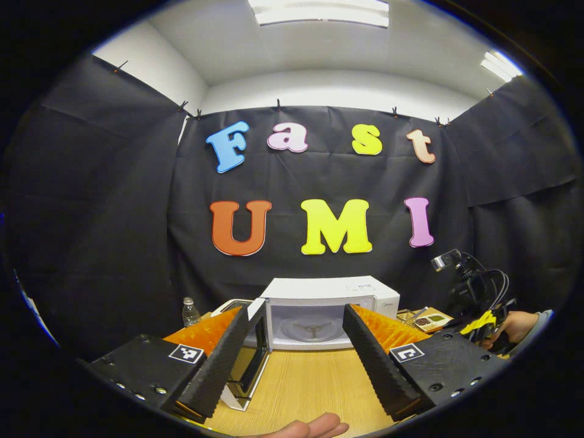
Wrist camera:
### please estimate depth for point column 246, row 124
97.1 cm

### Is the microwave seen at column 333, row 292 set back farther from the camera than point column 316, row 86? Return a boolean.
False

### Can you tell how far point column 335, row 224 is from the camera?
85.7 cm

